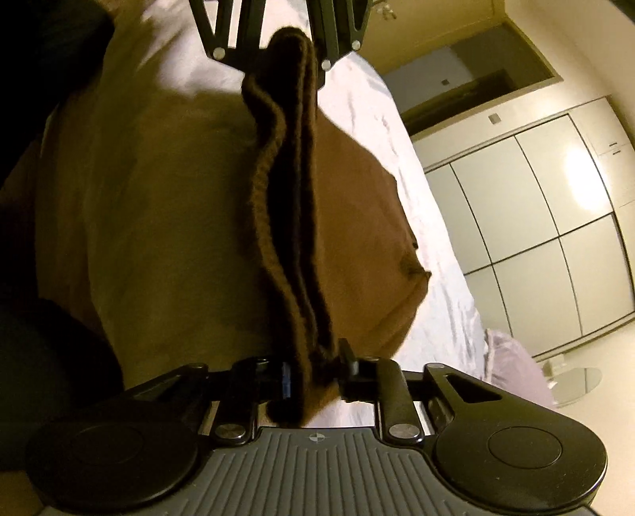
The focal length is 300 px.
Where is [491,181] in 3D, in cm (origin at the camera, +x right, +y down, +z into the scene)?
(134.0, -73.6, 196.9)

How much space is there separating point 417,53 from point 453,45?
1.016m

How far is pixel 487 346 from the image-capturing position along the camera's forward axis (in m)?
0.983

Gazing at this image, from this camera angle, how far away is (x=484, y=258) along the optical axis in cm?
206.3

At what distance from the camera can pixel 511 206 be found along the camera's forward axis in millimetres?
1911

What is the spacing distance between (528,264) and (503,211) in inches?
17.96

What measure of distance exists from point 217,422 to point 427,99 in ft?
12.308

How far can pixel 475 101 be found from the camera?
264.8 cm

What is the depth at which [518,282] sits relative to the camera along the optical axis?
1.942 metres

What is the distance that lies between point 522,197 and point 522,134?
1.747ft

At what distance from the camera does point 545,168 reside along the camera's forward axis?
67.46 inches

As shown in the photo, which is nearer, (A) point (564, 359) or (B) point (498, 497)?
(B) point (498, 497)

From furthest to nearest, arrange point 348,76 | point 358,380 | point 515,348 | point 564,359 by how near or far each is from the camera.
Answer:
1. point 564,359
2. point 515,348
3. point 348,76
4. point 358,380

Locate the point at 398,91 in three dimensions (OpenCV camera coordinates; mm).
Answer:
(935, -2243, 3025)

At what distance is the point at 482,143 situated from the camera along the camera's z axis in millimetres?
1956

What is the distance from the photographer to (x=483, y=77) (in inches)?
96.27

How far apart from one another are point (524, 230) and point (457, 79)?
204.7 centimetres

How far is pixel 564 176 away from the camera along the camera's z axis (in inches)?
64.30

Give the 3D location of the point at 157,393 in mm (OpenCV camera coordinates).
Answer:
(-45, 32, 68)

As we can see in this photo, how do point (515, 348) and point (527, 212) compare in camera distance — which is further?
point (527, 212)

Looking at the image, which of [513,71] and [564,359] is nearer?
[564,359]

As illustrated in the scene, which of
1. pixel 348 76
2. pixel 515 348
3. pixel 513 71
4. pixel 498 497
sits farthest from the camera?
pixel 513 71
